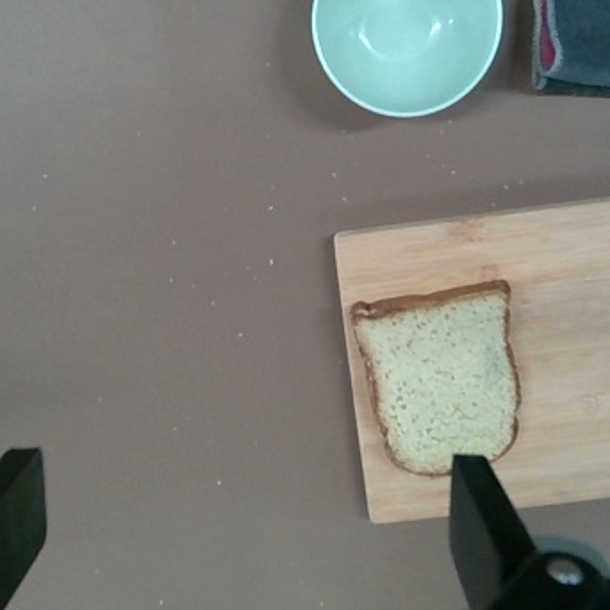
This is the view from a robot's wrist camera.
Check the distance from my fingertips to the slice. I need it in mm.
~369 millimetres.
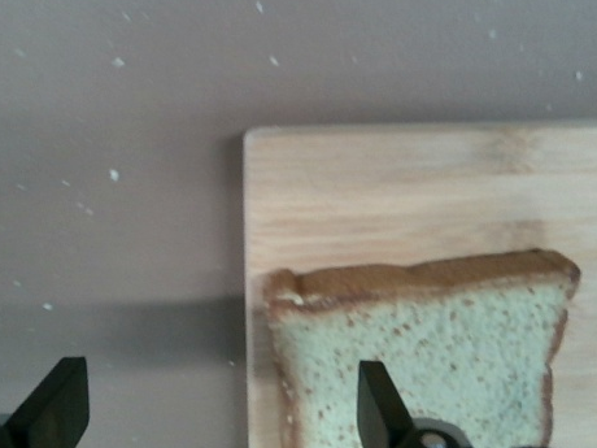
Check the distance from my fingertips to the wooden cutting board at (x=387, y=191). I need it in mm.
~86 millimetres.
